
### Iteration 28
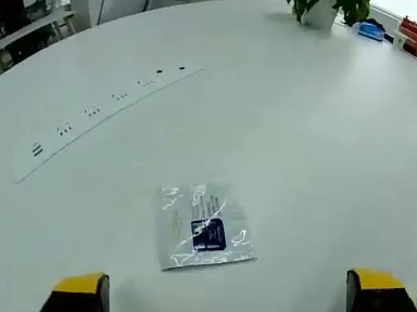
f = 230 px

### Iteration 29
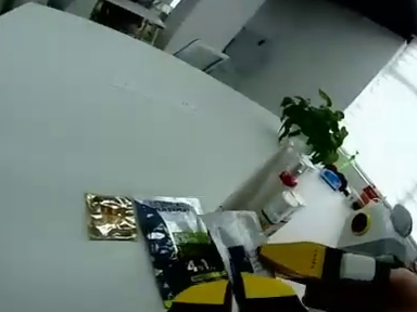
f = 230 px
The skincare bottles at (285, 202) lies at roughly 30 cm from the camera.
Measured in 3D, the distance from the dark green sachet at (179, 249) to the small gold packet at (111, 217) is 10 cm.
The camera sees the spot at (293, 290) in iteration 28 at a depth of 12 cm.
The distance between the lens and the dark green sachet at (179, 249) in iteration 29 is 28 cm.
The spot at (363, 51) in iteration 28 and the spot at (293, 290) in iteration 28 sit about 68 cm from each other.
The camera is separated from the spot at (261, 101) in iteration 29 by 311 cm.
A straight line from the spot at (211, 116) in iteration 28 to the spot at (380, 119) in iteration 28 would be 24 cm long.
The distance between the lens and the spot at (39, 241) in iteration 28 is 14 cm.
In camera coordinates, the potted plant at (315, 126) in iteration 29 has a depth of 94 cm.
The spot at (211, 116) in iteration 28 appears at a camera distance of 24 cm.
